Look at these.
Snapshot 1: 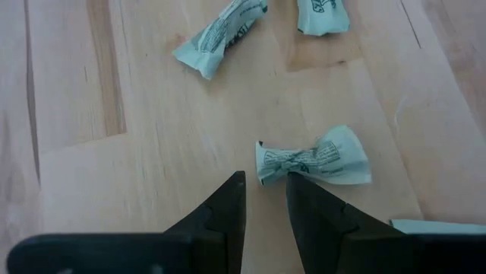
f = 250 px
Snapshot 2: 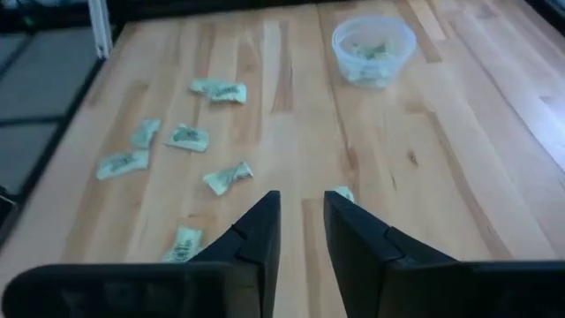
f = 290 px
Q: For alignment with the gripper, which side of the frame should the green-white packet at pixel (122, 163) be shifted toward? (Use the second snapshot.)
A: right
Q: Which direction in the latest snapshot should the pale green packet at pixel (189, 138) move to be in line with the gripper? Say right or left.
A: right
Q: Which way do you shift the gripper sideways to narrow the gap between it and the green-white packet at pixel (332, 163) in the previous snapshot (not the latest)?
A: right
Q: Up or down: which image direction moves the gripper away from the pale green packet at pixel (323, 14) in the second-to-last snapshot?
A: down
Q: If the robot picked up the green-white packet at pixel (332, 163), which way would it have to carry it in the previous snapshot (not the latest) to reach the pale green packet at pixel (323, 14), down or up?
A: up
